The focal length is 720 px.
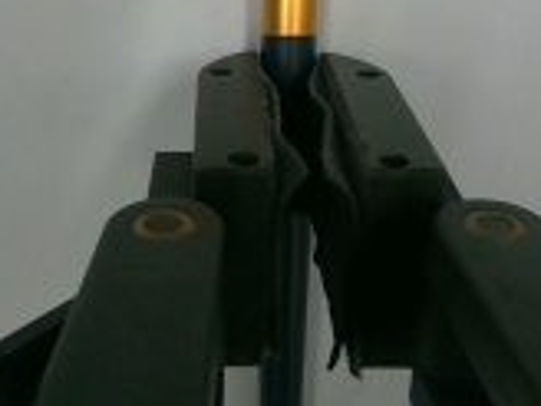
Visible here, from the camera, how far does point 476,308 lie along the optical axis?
0.066 metres

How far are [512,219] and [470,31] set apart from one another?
3.9 cm

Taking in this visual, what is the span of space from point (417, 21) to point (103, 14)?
0.046 m

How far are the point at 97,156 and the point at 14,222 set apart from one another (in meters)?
0.017

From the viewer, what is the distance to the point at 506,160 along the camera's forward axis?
0.113m

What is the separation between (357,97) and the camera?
8.8cm

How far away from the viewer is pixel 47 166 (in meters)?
0.107

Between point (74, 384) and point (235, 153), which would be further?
point (235, 153)

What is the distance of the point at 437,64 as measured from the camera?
107 millimetres

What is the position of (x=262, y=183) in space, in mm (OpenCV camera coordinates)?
(-1, -2, 76)

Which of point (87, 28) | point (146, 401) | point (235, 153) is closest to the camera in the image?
point (146, 401)

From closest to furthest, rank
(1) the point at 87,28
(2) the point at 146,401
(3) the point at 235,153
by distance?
(2) the point at 146,401, (3) the point at 235,153, (1) the point at 87,28

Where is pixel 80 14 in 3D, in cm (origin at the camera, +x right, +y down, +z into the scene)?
(-2.7, -2.7, 10.0)

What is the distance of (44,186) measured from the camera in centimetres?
10.8

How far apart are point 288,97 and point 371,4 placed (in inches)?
0.79

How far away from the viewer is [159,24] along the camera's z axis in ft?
0.332

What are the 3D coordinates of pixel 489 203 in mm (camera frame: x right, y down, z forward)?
(24, 0, 80)

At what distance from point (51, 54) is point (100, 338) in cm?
5.5

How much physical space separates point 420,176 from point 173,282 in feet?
0.095

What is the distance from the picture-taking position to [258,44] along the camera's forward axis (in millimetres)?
99

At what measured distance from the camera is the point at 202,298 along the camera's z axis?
0.066 metres

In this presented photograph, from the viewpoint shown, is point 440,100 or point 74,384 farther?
point 440,100
